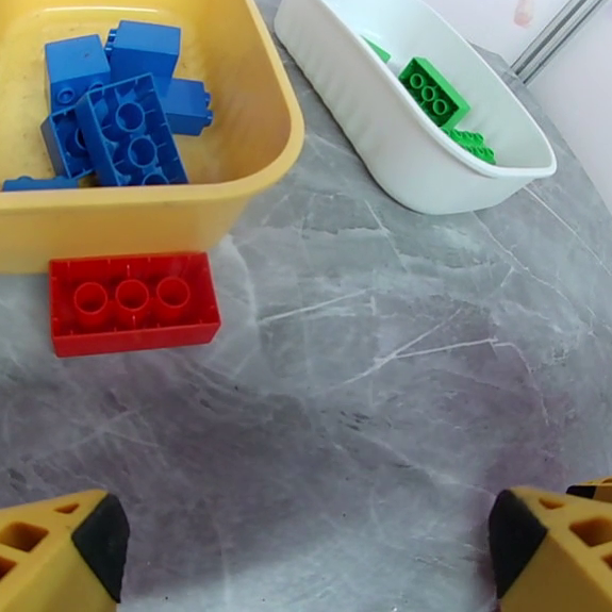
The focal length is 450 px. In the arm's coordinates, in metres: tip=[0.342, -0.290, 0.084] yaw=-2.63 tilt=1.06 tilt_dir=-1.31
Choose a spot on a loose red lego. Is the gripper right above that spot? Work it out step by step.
Loose red lego: pixel (131, 304)
Spot straight below the gripper: (229, 521)
Error right in the picture ≈ -0.048 m
Error up in the picture ≈ 0.073 m
Picture right, in the arm's axes = (cos(yaw), sin(yaw)) = (cos(-2.63), sin(-2.63)) = (-0.872, -0.490)
Picture up, in the arm's axes = (-sin(yaw), cos(yaw)) = (0.490, -0.872)
Move = error right · picture right + error up · picture up = -0.048 · (-0.872, -0.490) + 0.073 · (0.490, -0.872) = (0.078, -0.040) m
New position = tip + move = (0.342, -0.290) + (0.078, -0.040) = (0.420, -0.330) m
Length of the move = √(0.078² + (-0.040)²) = 0.088 m
Lined up (within 0.02 m)? 0.088 ≥ 0.02, so no
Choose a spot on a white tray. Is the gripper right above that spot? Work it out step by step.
White tray: pixel (366, 113)
Spot straight below the gripper: (229, 521)
Error right in the picture ≈ 0.052 m
Error up in the picture ≈ 0.220 m
Picture right, in the arm's axes = (cos(yaw), sin(yaw)) = (cos(-2.63), sin(-2.63)) = (-0.872, -0.490)
Picture up, in the arm's axes = (-sin(yaw), cos(yaw)) = (0.490, -0.872)
Move = error right · picture right + error up · picture up = 0.052 · (-0.872, -0.490) + 0.220 · (0.490, -0.872) = (0.062, -0.217) m
New position = tip + move = (0.342, -0.290) + (0.062, -0.217) = (0.404, -0.507) m
Length of the move = √(0.062² + (-0.217)²) = 0.226 m
Lined up (within 0.02 m)? 0.226 ≥ 0.02, so no
